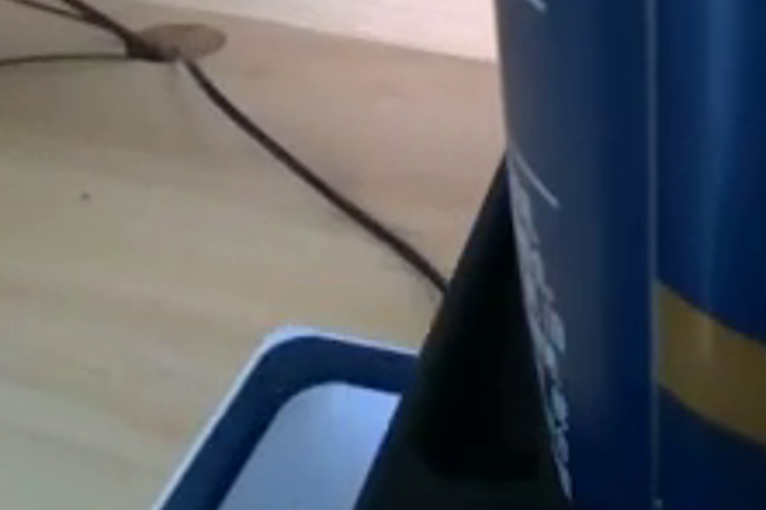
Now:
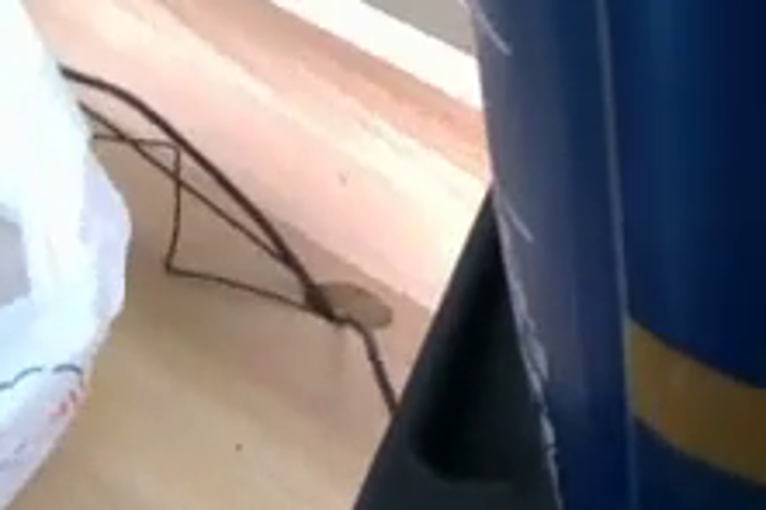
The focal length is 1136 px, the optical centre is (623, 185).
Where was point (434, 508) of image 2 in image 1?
on the gripper
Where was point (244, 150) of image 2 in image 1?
out of view
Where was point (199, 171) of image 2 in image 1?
out of view
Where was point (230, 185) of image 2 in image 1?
out of view
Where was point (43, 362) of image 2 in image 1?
out of view
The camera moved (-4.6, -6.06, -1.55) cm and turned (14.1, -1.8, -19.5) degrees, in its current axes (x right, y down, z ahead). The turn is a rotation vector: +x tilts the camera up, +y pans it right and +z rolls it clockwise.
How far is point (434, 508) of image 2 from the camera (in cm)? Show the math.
Match in image 1: it moves with the camera, so can't triangulate
Depth by eye ≈ 7.7 cm
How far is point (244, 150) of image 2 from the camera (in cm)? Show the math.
Match in image 1: out of view, so can't triangulate
Depth by eye ≈ 58.1 cm
